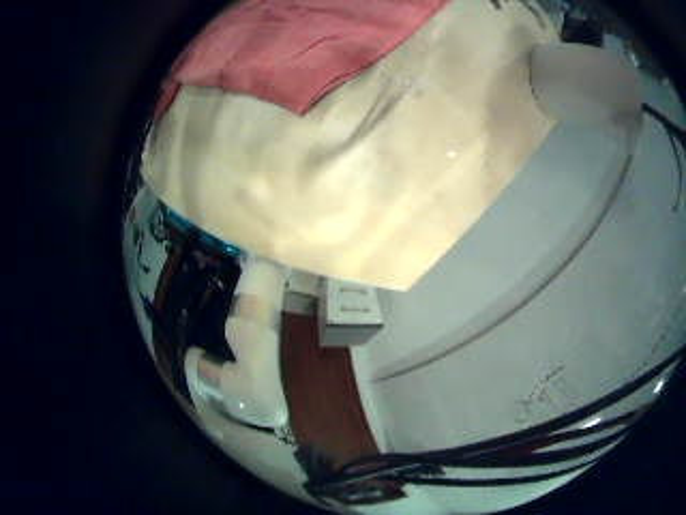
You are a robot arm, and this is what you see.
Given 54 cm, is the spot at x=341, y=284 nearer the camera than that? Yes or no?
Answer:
no
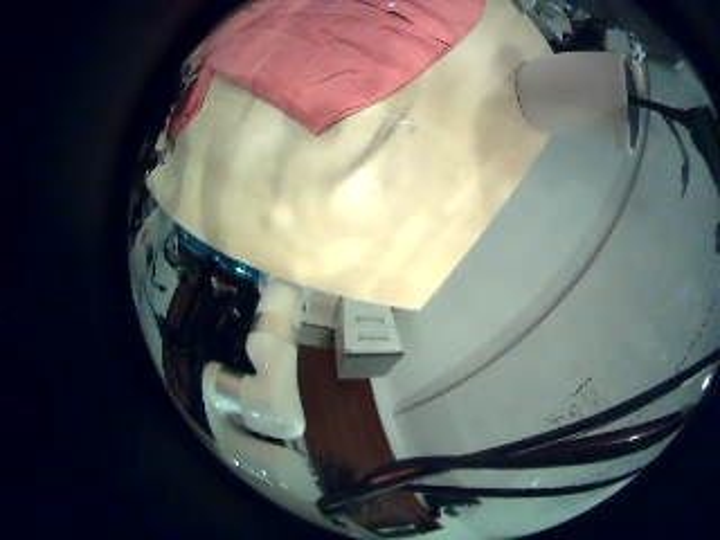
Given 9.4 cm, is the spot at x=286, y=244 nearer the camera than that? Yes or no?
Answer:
no
